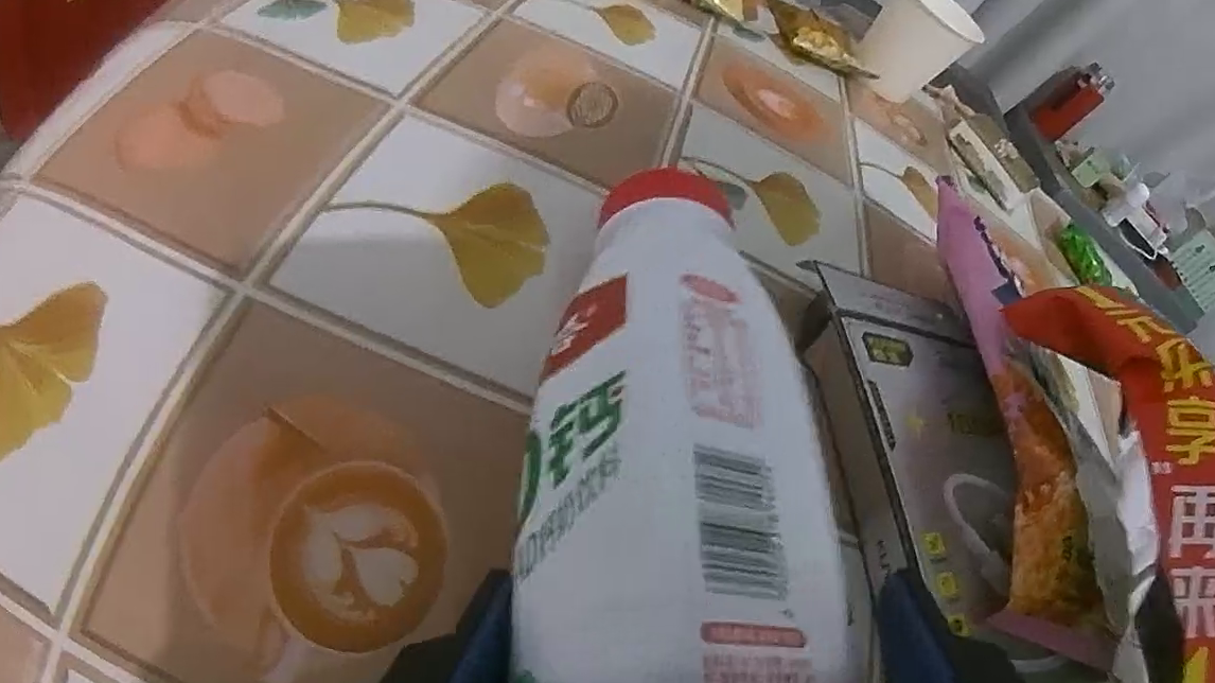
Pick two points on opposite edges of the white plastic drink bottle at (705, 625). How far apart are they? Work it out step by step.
Real size ≈ 5.4 cm
Edges: (512, 622), (854, 628)
Size in pixels = sqrt((854 - 512)^2 + (628 - 622)^2) = 342 px
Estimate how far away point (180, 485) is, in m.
0.112
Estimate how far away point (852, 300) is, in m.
0.220
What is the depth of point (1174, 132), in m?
1.043
